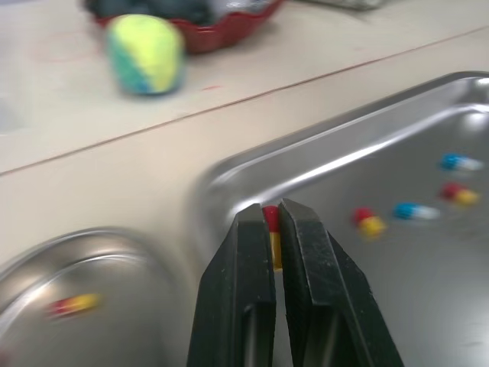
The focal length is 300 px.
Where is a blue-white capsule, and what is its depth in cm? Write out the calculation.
Position in the image: (406, 210)
Edges: (393, 210), (439, 212)
Apparent span = sqrt((439 - 393)^2 + (212 - 210)^2) = 46 px
Real span ≈ 3.0 cm
Distance = focal length * real span / apparent span = 300 * 3.0 / 46 = 19.6 cm
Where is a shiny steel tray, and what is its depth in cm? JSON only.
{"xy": [372, 157], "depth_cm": 22.9}
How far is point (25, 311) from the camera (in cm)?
15.3
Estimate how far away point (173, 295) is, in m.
0.155
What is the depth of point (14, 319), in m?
0.150
